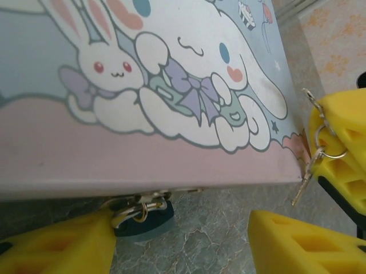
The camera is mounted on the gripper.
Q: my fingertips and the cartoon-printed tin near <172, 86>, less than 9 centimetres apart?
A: Yes
